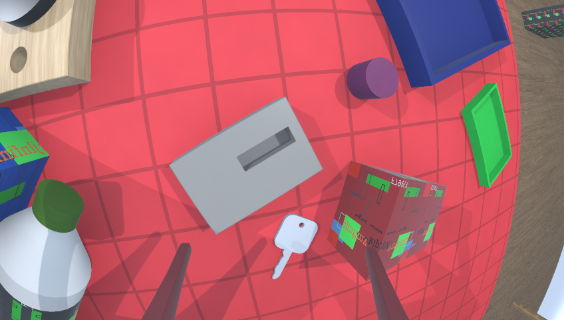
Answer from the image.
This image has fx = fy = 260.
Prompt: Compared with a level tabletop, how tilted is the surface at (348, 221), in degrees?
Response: 90 deg.

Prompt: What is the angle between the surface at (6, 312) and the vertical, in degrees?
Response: 84 deg.

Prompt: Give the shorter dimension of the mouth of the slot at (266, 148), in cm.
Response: 1.0 cm.

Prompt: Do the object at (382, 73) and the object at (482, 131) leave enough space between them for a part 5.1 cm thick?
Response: Yes.

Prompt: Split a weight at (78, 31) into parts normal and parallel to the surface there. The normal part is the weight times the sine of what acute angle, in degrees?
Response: 0 deg.

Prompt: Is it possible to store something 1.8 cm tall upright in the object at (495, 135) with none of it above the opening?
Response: No.

